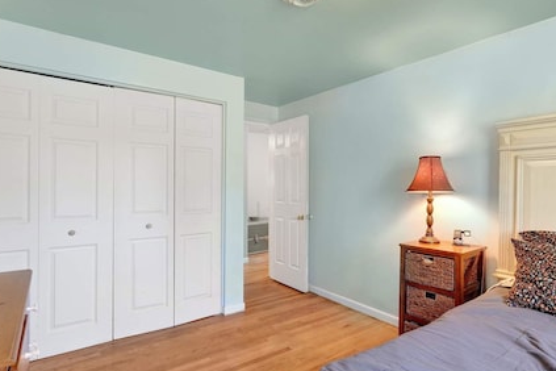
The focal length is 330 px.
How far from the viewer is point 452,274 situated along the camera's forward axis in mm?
2067

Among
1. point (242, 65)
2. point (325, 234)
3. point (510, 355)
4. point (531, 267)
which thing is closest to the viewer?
point (510, 355)

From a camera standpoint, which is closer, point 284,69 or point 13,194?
point 13,194

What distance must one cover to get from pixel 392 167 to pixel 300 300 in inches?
69.1

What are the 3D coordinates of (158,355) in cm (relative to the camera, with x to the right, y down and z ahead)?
(-84, 124, 254)

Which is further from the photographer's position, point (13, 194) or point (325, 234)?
point (325, 234)

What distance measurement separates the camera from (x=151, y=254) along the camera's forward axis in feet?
9.71

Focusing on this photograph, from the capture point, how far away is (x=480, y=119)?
2.28 m

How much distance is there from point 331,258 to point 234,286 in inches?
42.0

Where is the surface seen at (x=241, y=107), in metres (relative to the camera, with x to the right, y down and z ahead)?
(-0.33, -0.77, 3.35)

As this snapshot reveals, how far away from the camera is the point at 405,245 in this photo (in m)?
2.39

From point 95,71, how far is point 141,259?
151 centimetres

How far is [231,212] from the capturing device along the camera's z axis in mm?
3320

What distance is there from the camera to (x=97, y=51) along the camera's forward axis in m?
2.71

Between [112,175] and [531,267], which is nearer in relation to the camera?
[531,267]

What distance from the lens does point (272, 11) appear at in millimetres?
2066

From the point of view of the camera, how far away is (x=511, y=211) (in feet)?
6.52

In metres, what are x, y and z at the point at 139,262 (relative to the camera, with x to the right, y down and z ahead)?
(-1.11, 0.64, 2.91)

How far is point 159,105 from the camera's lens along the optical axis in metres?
2.98

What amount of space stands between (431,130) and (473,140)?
14.5 inches

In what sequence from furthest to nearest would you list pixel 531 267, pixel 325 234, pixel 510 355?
pixel 325 234
pixel 531 267
pixel 510 355

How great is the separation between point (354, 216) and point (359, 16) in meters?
1.91

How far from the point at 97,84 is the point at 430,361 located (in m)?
2.90
